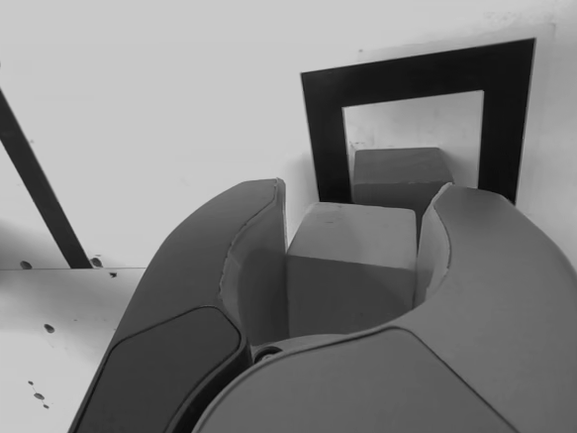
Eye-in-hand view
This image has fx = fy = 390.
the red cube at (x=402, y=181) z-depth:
6.1 inches.
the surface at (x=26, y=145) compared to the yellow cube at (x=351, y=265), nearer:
The yellow cube at (x=351, y=265).
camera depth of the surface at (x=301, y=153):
7.9 inches.
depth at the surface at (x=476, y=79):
6.6 inches.
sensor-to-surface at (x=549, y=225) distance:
7.6 inches.
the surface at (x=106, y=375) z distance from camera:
2.5 inches.
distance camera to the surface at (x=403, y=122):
7.2 inches.
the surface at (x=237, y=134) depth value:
7.9 inches.
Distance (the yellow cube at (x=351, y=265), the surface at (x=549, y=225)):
5.3 inches.
